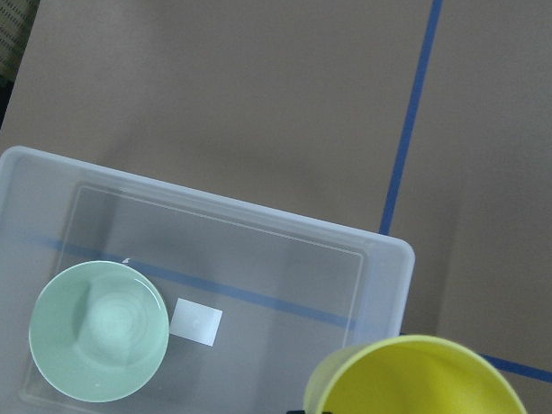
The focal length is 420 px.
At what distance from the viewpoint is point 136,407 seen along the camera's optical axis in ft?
1.211

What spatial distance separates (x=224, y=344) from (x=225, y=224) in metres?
0.107

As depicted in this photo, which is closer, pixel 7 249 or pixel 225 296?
pixel 7 249

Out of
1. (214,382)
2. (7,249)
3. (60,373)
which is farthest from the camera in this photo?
(214,382)

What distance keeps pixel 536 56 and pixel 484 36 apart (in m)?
0.053

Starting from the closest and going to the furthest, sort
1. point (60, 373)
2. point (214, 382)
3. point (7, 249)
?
point (7, 249), point (60, 373), point (214, 382)

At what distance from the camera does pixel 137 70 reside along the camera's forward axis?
1.302 feet

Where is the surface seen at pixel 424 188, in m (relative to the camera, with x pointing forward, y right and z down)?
(0.389, 0.138, -0.017)

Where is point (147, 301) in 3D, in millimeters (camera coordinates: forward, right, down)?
(375, -115, 85)

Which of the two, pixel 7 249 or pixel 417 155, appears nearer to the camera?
pixel 7 249

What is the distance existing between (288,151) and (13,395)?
309 millimetres

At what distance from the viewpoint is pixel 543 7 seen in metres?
0.407

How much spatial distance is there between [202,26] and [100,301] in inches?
10.69

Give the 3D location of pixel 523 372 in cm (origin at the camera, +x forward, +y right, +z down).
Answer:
(37.4, 22.4, 15.0)

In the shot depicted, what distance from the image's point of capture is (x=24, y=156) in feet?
0.928

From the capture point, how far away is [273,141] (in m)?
0.392

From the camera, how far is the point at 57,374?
0.325 meters

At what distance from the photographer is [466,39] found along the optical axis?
15.86 inches

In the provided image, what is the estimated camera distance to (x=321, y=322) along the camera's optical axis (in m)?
0.377

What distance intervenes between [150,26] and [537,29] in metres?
0.373

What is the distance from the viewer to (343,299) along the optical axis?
379 millimetres

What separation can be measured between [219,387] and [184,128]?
0.779 feet

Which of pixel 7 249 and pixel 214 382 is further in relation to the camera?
pixel 214 382
